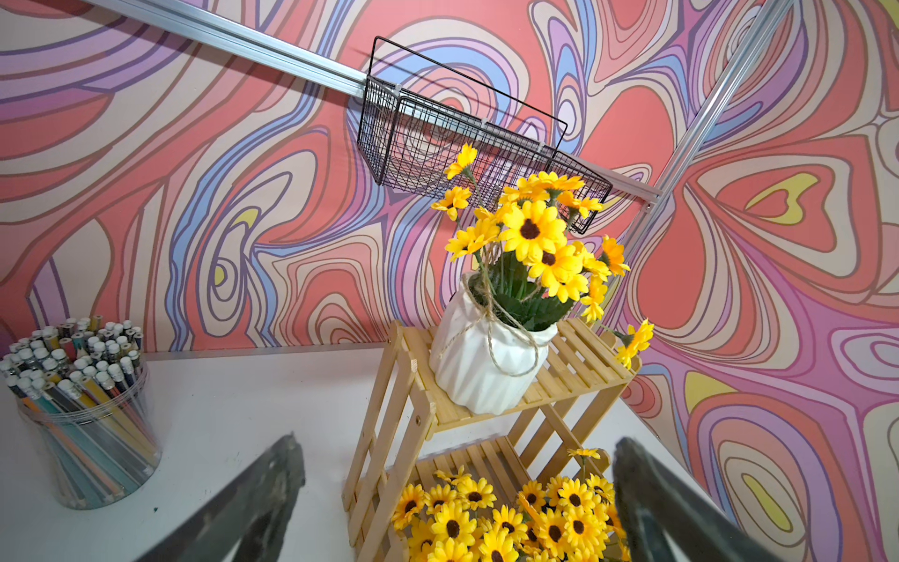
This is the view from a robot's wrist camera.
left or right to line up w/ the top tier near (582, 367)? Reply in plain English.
From what I can see, right.
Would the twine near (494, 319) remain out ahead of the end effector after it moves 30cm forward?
No.
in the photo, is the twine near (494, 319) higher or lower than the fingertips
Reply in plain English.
The twine near (494, 319) is higher in the photo.
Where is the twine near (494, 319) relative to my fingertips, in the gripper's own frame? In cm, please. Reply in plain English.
Move 3.0cm to the right, 3.6cm down and 12.1cm forward.
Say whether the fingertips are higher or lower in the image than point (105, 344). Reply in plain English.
The fingertips are lower in the image.
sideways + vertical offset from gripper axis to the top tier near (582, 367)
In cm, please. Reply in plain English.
Go 14.9cm to the right and 16.0cm down.
